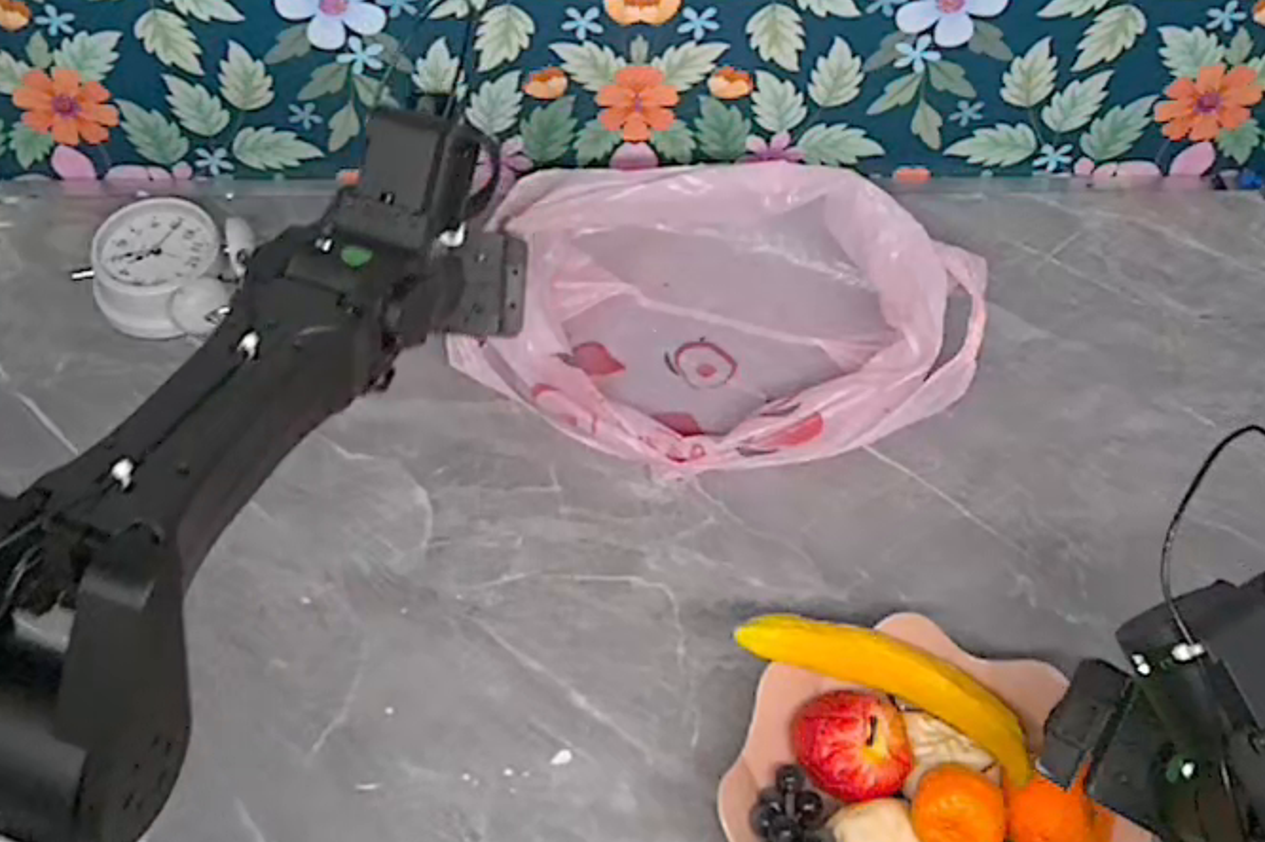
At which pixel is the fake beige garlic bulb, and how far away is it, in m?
(880, 827), 0.817 m
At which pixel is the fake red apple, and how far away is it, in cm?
(858, 742), 84.1 cm
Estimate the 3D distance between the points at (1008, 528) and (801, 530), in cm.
15.3
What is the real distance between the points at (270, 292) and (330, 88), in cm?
57.1
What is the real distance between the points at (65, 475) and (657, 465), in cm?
54.9
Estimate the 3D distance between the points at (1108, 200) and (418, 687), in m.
0.742
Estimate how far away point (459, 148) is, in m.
0.744
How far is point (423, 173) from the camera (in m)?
0.722
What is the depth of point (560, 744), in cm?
91.8
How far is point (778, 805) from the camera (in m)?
0.837
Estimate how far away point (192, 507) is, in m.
0.554
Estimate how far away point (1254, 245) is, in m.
1.201
